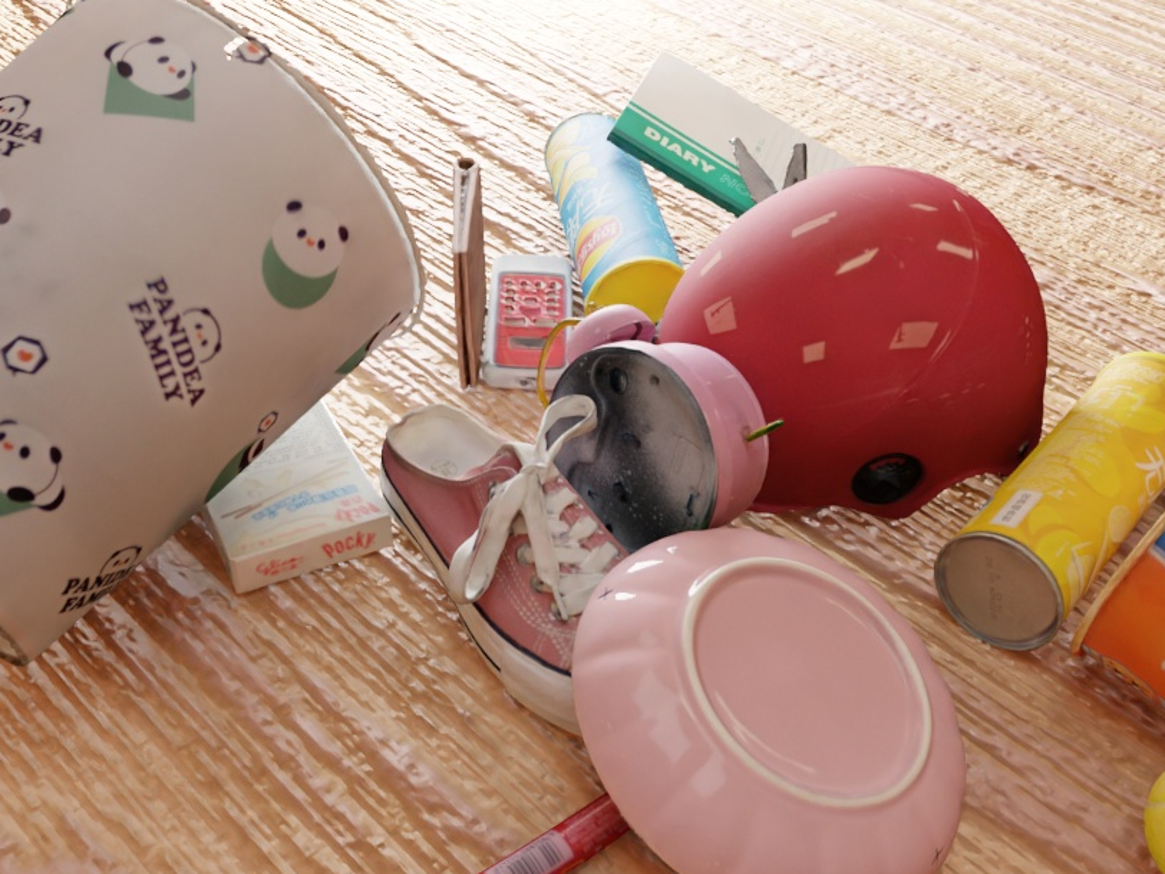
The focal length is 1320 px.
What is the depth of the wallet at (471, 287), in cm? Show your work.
Edges: (465, 157), (474, 387)
Actual size across the line of sight: about 14.3 cm
Apparent size = sqrt((474 - 465)^2 + (387 - 157)^2) = 230 px
Distance = focal length * actual size / apparent size = 1320 * 14.3 / 230 = 82.1 cm
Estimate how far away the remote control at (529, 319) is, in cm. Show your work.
Edges: (536, 254), (521, 389)
Actual size across the line of sight: about 8.8 cm
Apparent size = sqrt((536 - 521)^2 + (389 - 254)^2) = 136 px
Distance = focal length * actual size / apparent size = 1320 * 8.8 / 136 = 85.4 cm
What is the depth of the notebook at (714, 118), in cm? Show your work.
Edges: (658, 55), (846, 166)
Actual size across the line of sight: about 16.1 cm
Apparent size = sqrt((846 - 658)^2 + (166 - 55)^2) = 218 px
Distance = focal length * actual size / apparent size = 1320 * 16.1 / 218 = 97.5 cm
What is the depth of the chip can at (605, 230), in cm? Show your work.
Edges: (597, 113), (651, 320)
Actual size across the line of sight: about 14.7 cm
Apparent size = sqrt((651 - 597)^2 + (320 - 113)^2) = 214 px
Distance = focal length * actual size / apparent size = 1320 * 14.7 / 214 = 90.7 cm
